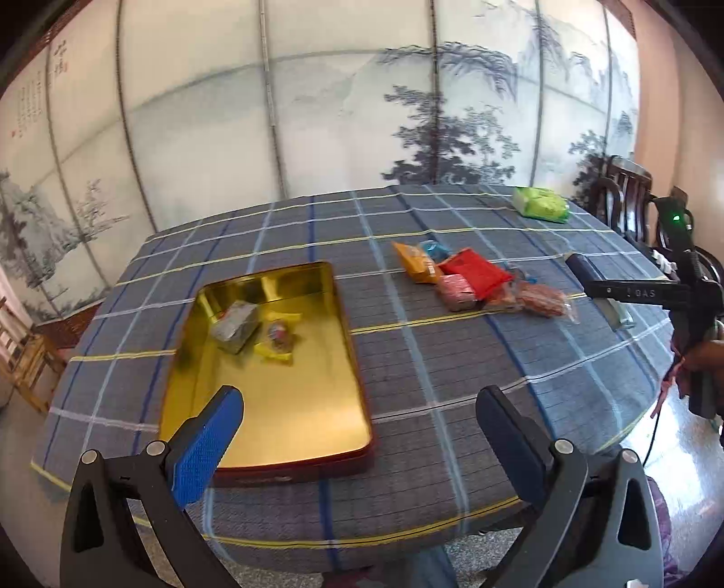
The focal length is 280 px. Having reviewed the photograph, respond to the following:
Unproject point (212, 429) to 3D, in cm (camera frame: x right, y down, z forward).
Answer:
(-5.0, 4.1, 7.8)

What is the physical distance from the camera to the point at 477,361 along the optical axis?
272 mm

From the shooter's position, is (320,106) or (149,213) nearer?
(320,106)

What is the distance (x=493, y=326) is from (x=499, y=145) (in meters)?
0.86

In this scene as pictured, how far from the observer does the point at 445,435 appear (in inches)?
8.48

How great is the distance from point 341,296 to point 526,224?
1.501 feet

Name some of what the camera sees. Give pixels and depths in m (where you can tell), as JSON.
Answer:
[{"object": "yellow-wrapped candy", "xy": [278, 339], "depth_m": 0.286}, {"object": "gold-lined red tin", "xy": [346, 346]}, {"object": "grey wrapped block", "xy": [235, 327], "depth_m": 0.289}, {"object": "green pack", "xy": [541, 205], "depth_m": 0.520}]

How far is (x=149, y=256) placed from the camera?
52.7cm

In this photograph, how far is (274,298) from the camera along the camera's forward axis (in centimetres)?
35.8

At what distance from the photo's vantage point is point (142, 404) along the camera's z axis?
0.780 ft

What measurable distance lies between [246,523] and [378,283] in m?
0.33

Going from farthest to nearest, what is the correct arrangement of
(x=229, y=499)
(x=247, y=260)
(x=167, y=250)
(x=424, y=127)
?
(x=424, y=127), (x=167, y=250), (x=247, y=260), (x=229, y=499)

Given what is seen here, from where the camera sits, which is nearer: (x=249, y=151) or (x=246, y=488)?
(x=246, y=488)

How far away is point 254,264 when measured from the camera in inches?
17.34

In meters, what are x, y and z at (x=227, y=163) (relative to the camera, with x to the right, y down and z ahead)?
(-0.407, -0.446, 0.704)

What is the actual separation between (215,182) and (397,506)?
3.034ft

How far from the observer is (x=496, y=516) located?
153 millimetres

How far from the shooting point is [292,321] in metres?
0.31
